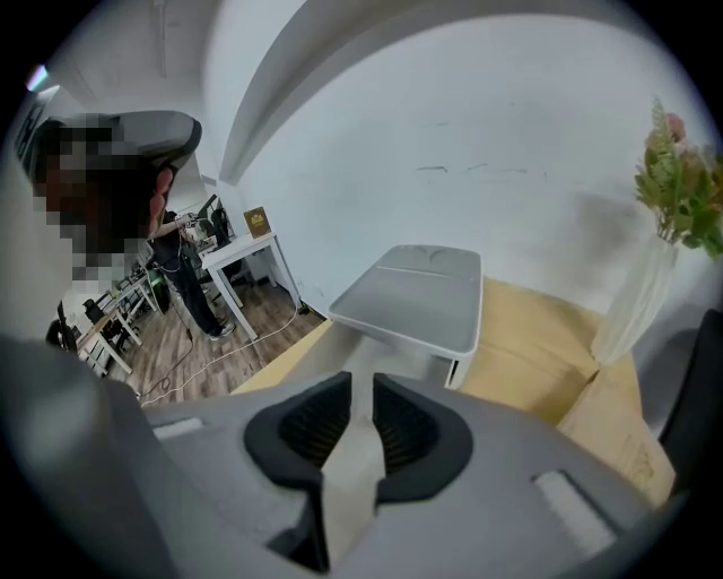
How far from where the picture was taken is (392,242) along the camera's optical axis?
57.3cm

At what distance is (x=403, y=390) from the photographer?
0.08 metres

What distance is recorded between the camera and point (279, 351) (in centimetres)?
123.7

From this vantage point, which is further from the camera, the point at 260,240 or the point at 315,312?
the point at 315,312

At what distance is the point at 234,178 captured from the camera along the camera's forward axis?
1.59 meters

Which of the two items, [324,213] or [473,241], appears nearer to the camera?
[473,241]

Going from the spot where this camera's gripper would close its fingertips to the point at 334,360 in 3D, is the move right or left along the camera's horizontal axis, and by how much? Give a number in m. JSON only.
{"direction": "left", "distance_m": 0.039}

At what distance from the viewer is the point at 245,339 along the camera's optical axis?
1.38m

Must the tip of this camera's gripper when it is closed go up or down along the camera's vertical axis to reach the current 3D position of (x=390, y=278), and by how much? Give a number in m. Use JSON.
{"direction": "up", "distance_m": 0.073}

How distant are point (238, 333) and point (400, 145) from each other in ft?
6.27

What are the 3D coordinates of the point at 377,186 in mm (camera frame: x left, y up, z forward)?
(-51, 334, 500)

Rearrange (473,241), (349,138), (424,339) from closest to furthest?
(424,339)
(473,241)
(349,138)

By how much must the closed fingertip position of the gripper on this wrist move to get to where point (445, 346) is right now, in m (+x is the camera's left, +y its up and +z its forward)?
(-0.101, -0.011, 0.069)

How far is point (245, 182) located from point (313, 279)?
1289 millimetres

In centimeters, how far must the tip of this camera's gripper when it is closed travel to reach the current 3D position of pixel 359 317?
14.1

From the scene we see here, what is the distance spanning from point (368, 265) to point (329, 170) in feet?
1.39

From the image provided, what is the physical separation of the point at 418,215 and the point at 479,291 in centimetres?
31.7

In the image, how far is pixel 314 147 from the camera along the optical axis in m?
0.58

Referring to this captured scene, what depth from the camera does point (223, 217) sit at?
5.924 feet

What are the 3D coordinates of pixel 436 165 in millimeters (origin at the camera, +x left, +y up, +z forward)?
(-187, 312, 355)

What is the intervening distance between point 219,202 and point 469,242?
284.2cm

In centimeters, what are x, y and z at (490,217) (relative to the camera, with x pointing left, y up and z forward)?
(-30.6, 17.1, 33.2)

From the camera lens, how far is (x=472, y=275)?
265 mm

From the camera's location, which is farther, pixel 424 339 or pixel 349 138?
pixel 349 138

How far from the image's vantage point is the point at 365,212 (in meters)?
0.59

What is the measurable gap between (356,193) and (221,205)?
2.39 m

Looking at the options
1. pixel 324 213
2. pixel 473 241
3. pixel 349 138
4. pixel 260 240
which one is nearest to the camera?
pixel 473 241
